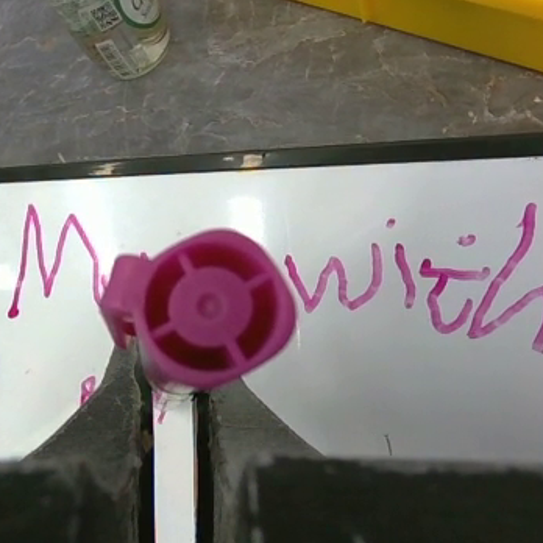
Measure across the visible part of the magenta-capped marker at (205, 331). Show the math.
Actual span ≈ 1.8 cm
Edges: (176, 244), (223, 383)
Span in pixels = √((223 - 176)² + (383 - 244)²) = 147 px
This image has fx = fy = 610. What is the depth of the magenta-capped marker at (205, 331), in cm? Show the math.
Distance = focal length × actual span / span in pixels = 610 × 1.8 / 147 = 7.5 cm
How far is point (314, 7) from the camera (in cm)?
40.7
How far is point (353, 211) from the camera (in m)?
0.173
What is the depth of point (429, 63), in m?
0.348
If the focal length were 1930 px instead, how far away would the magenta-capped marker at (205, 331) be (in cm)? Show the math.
Distance = focal length × actual span / span in pixels = 1930 × 1.8 / 147 = 23.6 cm
